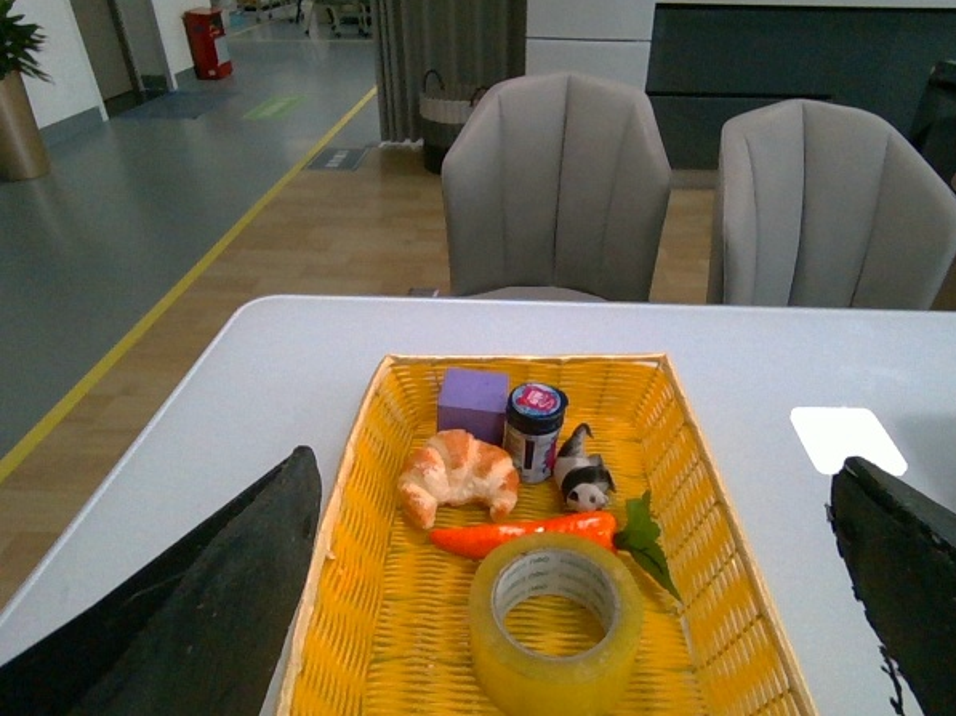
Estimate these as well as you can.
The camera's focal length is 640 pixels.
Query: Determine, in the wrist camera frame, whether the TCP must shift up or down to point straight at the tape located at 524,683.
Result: down
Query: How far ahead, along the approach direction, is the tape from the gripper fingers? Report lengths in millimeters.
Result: roughly 138 mm
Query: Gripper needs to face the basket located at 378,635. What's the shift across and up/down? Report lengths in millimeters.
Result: 97 mm left, 313 mm down
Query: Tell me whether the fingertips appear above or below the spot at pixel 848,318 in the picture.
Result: below
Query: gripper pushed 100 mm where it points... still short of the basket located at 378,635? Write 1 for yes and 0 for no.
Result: 1
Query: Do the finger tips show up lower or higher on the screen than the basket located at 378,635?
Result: higher
